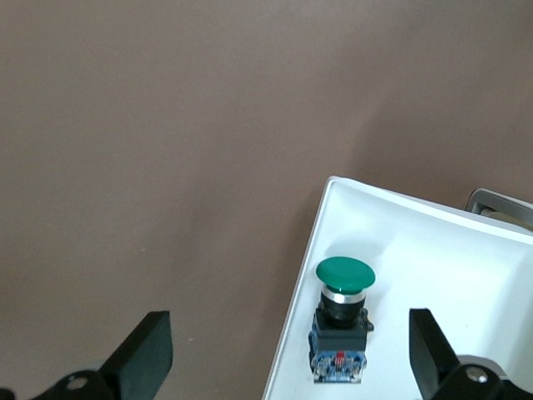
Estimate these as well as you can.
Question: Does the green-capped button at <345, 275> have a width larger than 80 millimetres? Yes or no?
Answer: No

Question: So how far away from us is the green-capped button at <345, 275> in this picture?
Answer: I'd estimate 0.256 metres.

